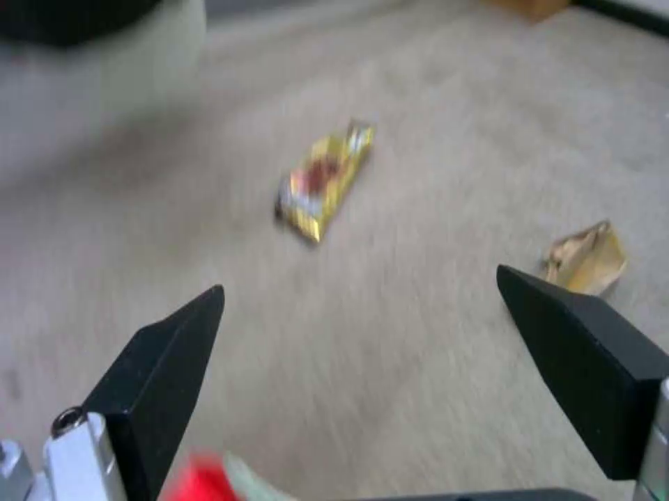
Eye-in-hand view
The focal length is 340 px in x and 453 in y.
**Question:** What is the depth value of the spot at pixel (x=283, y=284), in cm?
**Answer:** 38.6

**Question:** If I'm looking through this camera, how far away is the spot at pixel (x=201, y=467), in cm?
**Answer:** 23.0

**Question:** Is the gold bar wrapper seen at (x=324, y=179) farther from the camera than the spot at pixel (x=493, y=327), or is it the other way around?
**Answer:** gold bar wrapper seen at (x=324, y=179)

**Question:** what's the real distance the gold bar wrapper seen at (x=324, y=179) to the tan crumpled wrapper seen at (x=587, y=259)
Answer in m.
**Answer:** 0.332

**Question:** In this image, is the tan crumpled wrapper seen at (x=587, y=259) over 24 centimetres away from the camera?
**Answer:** yes

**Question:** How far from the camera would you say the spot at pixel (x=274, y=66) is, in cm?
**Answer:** 70.9

